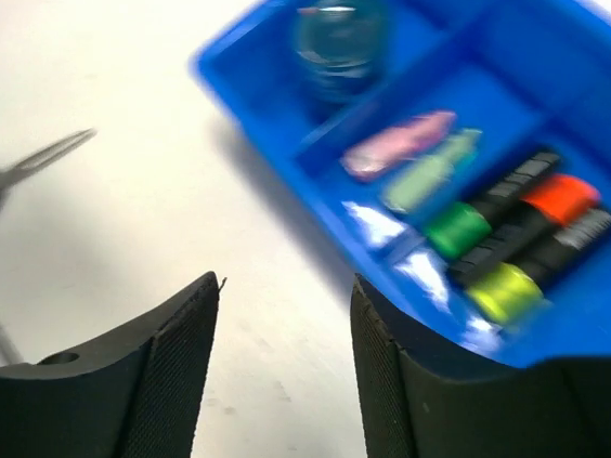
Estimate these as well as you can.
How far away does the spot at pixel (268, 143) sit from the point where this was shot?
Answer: 253 millimeters
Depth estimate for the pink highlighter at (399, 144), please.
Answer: 309 millimeters
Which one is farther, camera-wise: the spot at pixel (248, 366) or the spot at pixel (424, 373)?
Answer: The spot at pixel (248, 366)
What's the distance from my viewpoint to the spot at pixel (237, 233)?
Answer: 331 millimeters
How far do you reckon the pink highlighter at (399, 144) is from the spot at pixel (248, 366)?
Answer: 193 millimeters
